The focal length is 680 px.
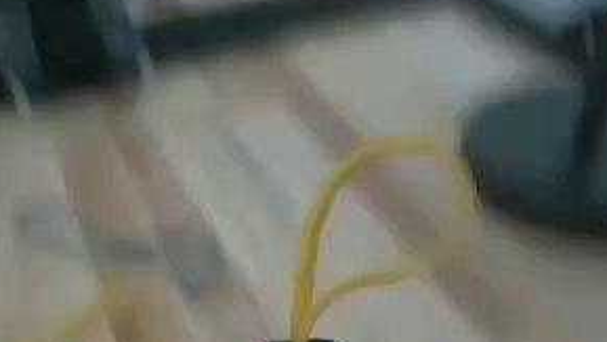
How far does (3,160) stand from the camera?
0.488 m

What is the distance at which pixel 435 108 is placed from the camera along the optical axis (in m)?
0.534

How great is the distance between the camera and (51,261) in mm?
400

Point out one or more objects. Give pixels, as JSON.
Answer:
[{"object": "yellow rubber band", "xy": [356, 229]}]

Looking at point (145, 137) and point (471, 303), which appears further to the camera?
point (145, 137)

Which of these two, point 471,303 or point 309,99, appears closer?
point 471,303

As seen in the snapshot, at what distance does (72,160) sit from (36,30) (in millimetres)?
133

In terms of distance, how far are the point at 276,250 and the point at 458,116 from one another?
0.197 metres

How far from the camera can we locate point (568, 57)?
22.88 inches

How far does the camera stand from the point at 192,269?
1.287ft

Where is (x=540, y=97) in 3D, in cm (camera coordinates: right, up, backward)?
(16.0, 4.8, -49.0)

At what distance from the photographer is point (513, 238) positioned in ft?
1.352

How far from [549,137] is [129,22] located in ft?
1.174

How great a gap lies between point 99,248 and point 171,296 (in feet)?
0.215

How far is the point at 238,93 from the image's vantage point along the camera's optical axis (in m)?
0.561

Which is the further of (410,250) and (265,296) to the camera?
(410,250)

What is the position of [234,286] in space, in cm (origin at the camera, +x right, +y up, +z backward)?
(-4.0, -6.6, -38.1)

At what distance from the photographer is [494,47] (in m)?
0.615
